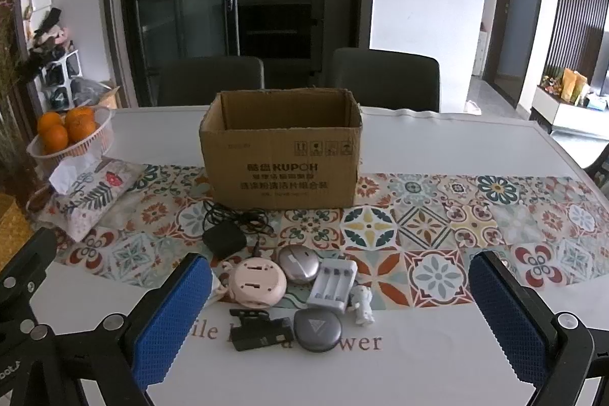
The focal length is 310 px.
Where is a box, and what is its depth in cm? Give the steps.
Position in the image: (283, 165)
Endpoints: (201, 151), (359, 148)
Span in pixels = √((359 - 201)² + (151 - 148)²) = 158 px
Physical span ≈ 22.4 cm
Depth = focal length · physical span / span in pixels = 310 · 22.4 / 158 = 43.9 cm
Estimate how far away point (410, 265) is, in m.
0.421
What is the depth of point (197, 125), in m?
0.734
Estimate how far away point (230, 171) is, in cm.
43.7
